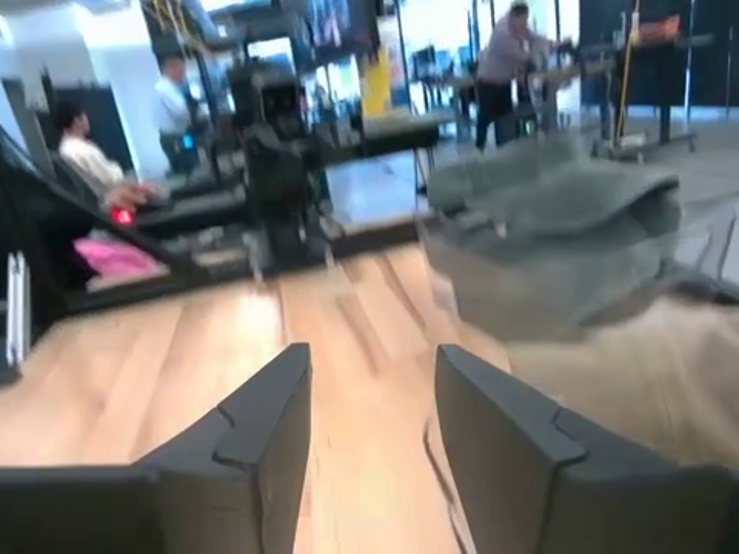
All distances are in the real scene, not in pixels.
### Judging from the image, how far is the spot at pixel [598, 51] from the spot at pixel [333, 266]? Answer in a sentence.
The distance of the spot at pixel [598, 51] from the spot at pixel [333, 266] is about 408.4 centimetres.

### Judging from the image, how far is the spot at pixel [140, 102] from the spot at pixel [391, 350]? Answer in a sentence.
The distance of the spot at pixel [140, 102] from the spot at pixel [391, 350] is about 390.5 centimetres.

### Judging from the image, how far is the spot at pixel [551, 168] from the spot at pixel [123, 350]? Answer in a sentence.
The distance of the spot at pixel [551, 168] from the spot at pixel [123, 350] is about 50.5 centimetres.

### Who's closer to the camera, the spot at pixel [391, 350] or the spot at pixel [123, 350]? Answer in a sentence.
Between the spot at pixel [391, 350] and the spot at pixel [123, 350], the one closer to the camera is the spot at pixel [391, 350].

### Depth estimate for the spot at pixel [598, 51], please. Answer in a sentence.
The scene depth at the spot at pixel [598, 51] is 396.9 centimetres.

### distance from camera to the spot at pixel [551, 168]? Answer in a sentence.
From the look of it, the spot at pixel [551, 168] is 46.4 centimetres from the camera.

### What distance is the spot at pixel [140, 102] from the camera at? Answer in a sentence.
The picture puts the spot at pixel [140, 102] at a depth of 367.7 centimetres.

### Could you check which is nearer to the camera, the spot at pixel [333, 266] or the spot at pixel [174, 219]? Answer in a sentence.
The spot at pixel [333, 266] and the spot at pixel [174, 219] differ in depth, and the closer of them is the spot at pixel [333, 266].

